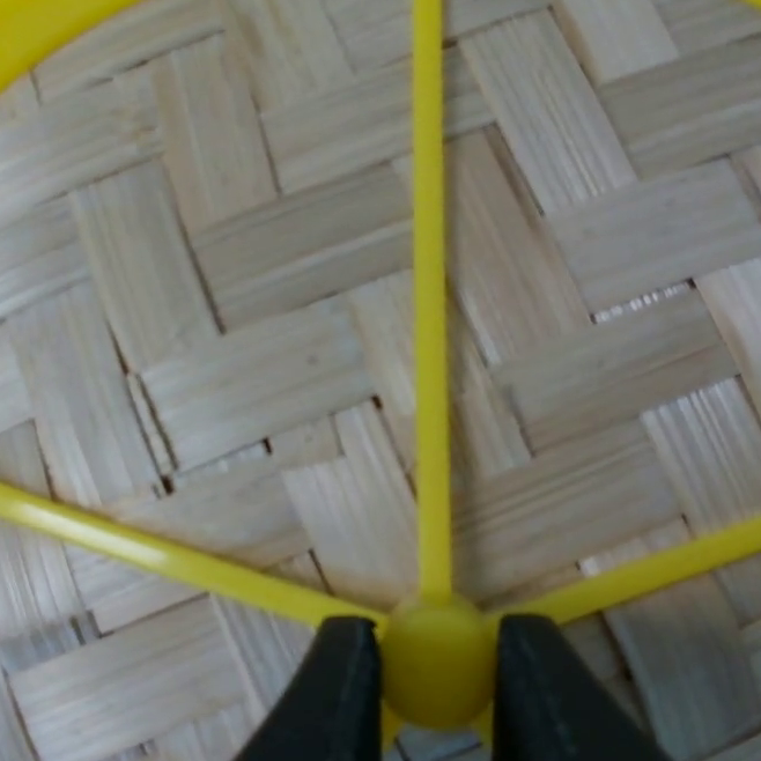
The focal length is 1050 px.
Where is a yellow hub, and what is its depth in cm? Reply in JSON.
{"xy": [441, 637], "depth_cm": 12.0}
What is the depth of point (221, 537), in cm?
13.5
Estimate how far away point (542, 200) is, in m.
0.14
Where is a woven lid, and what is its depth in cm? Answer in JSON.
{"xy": [754, 313], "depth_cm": 13.4}
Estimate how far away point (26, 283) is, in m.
0.14
